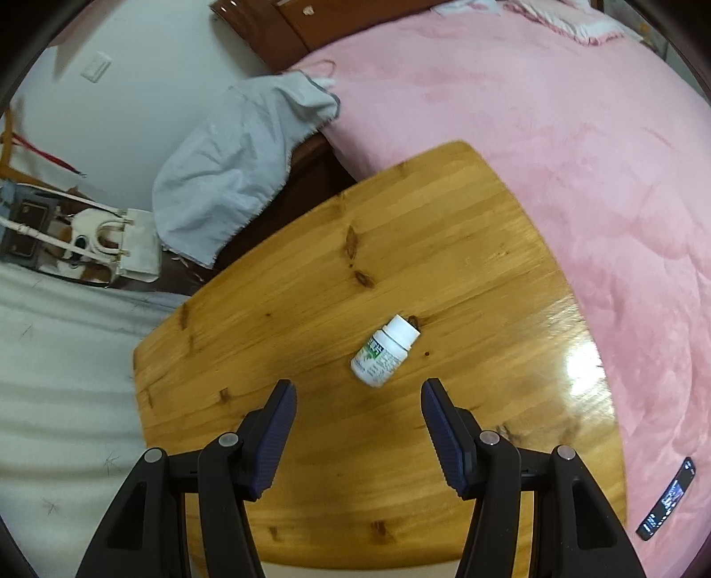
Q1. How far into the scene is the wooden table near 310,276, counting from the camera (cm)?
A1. 27.1 centimeters

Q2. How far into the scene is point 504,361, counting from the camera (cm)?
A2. 19.2 centimeters

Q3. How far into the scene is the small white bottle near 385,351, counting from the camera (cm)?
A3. 19.9 centimeters

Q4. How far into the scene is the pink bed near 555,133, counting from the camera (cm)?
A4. 30.2 centimeters

